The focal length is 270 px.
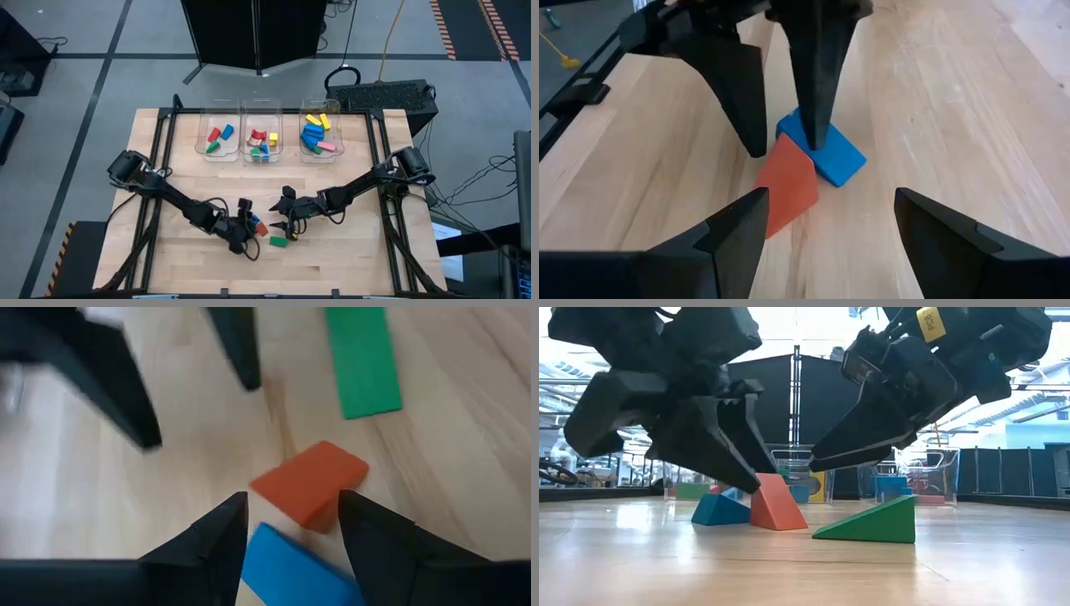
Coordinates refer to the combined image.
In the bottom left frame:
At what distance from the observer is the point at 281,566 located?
11.8cm

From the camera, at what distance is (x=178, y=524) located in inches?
6.67

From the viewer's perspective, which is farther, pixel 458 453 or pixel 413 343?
pixel 413 343

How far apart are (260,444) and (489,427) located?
117 mm

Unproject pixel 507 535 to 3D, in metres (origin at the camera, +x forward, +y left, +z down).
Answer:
(0.112, -0.101, 0.033)

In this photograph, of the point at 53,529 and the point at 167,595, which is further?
the point at 53,529

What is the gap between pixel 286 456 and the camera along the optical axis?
0.525 feet

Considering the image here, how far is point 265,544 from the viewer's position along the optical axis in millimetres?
126

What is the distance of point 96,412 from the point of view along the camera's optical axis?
23.6 cm

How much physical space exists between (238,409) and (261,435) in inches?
1.09

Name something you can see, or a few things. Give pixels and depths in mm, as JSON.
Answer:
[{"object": "orange-red wedge", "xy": [312, 485], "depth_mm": 125}, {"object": "blue wedge", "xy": [290, 571], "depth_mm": 115}]

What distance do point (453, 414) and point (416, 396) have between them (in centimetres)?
2.0

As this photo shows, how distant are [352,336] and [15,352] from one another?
15.6 cm

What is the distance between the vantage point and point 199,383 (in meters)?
0.204

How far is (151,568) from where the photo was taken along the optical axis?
36 millimetres

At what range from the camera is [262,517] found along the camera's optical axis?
152mm

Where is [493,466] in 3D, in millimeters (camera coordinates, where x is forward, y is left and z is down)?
(122, -104, 4)

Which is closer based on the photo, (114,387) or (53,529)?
(114,387)
